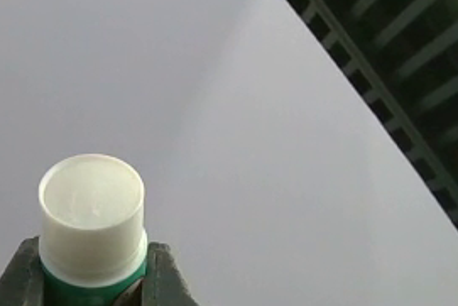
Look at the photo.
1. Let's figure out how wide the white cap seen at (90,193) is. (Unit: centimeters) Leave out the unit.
1.7
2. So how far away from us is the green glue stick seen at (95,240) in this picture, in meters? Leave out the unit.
0.112
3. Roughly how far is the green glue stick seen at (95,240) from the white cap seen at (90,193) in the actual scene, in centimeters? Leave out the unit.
0.8
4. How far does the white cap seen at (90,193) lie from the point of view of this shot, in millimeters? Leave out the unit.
114
